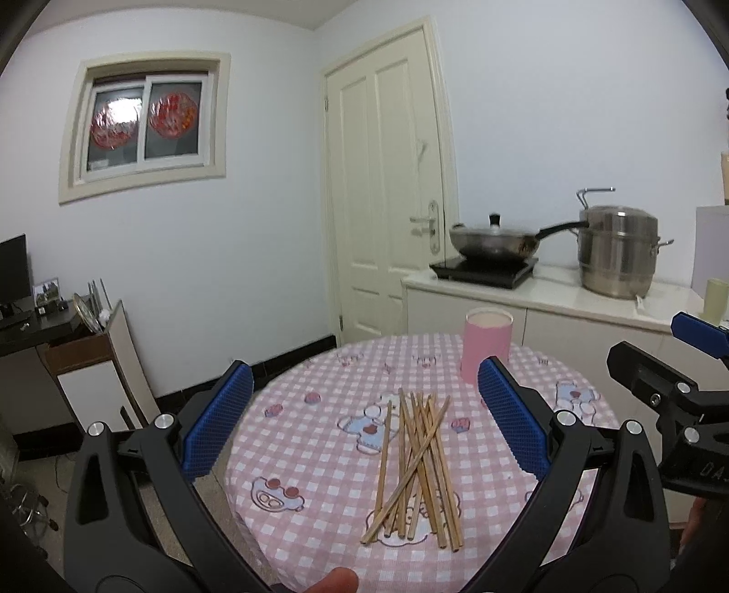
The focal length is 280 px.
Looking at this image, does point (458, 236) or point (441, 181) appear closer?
point (458, 236)

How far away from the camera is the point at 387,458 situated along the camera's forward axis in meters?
0.286

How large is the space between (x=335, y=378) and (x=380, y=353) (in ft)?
0.392

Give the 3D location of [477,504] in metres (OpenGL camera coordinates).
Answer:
(0.110, -0.224, -0.201)

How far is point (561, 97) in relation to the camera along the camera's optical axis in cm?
71.2

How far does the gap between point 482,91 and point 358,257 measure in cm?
116.8

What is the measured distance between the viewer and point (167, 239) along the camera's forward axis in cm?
121.3

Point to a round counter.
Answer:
(283, 437)

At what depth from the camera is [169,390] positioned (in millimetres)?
1256

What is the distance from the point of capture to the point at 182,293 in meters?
1.301

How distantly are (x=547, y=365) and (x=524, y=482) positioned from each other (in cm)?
28.0

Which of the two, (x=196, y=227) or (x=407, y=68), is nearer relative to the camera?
(x=407, y=68)

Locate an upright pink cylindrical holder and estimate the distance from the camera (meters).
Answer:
(486,347), 0.392 meters

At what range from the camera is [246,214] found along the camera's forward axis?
151.8 cm

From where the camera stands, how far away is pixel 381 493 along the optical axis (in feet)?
0.761

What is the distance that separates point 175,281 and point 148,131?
2.937 ft

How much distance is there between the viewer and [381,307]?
1.675m

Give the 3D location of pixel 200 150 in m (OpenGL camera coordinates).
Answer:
(-0.975, 0.763, -1.316)

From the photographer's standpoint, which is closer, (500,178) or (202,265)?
(500,178)
